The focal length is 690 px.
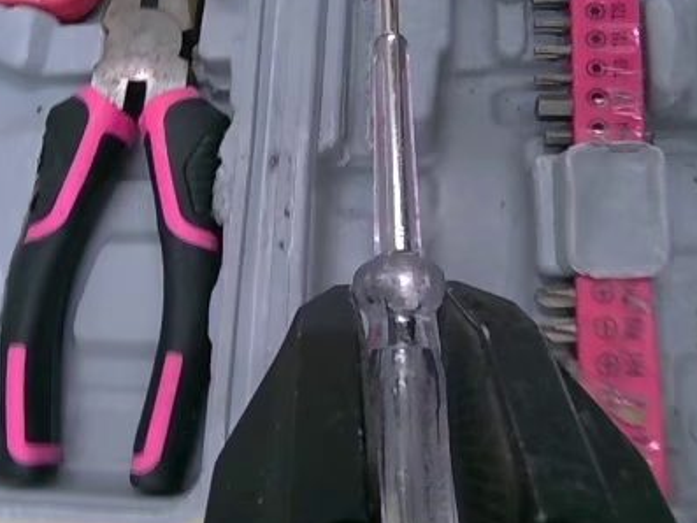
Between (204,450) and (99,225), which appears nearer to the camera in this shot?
(204,450)

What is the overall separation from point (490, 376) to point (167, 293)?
10.6 centimetres

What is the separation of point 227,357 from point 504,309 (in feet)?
0.28

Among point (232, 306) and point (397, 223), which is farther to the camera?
point (232, 306)

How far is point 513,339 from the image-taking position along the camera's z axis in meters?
0.08

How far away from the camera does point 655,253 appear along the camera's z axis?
0.15 m

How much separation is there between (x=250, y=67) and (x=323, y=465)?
5.04 inches

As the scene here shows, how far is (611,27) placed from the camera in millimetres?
161

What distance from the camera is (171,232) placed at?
163mm

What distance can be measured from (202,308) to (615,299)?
0.299 ft

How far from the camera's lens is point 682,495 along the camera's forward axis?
0.485 ft

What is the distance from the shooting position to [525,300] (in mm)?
160

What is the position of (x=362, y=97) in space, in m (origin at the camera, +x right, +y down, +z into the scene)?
(0.004, -0.041, 0.169)

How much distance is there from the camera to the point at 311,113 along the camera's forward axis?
16.3 cm

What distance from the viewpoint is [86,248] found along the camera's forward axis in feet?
0.58

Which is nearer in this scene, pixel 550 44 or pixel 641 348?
pixel 641 348

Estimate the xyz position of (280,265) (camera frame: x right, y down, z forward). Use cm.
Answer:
(-1.5, 0.1, 15.5)

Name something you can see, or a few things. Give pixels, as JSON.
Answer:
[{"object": "clear-handled screwdriver", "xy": [392, 150]}]
